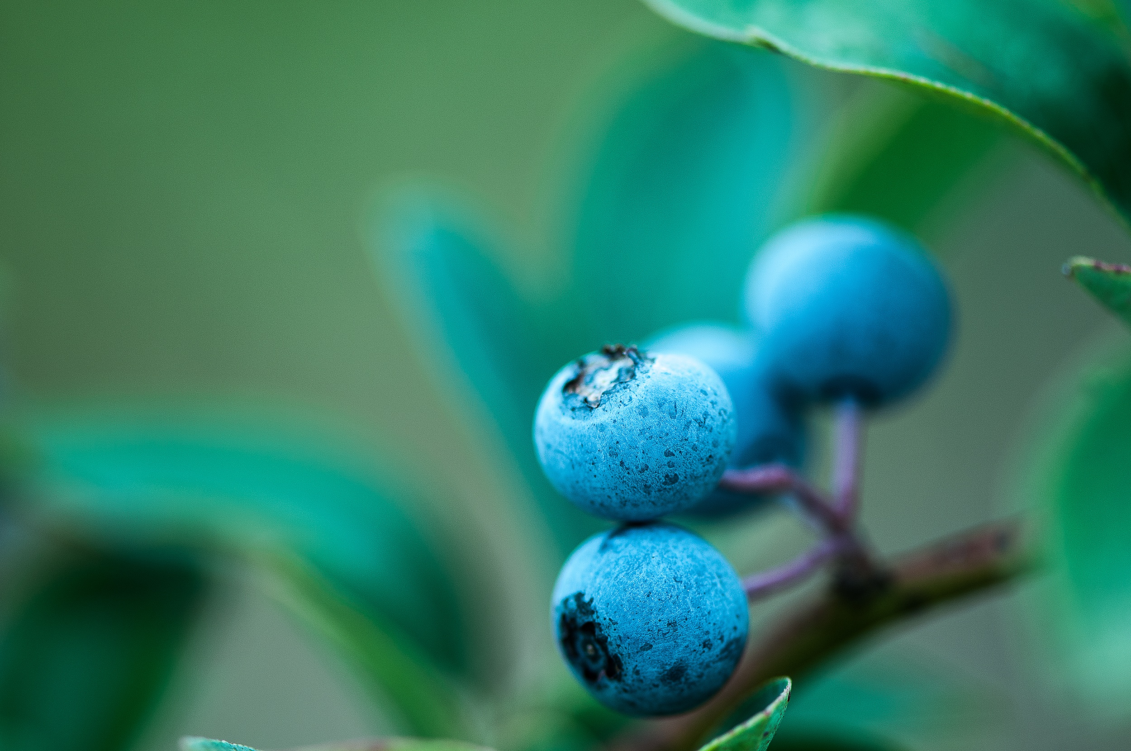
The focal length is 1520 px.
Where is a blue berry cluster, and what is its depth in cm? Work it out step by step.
Location: (707, 429)
Endpoints: (568, 663), (876, 222)
Size in the image = √((876 - 568)² + (663 - 222)²) = 538 px
Actual size ≈ 2.5 cm
Depth = focal length × actual size / size in the image = 1520 × 2.5 / 538 = 7.1 cm
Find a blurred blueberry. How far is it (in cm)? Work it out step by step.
Location: (848, 308)
Endpoints: (756, 260), (941, 358)
Size in the image = √((941 - 756)² + (358 - 260)²) = 209 px
Actual size ≈ 1.1 cm
Depth = focal length × actual size / size in the image = 1520 × 1.1 / 209 = 8.0 cm
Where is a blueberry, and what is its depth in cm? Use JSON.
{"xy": [634, 433], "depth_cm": 6.9}
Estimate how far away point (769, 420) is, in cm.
8.5
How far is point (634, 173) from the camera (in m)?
0.11
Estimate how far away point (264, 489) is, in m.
0.11
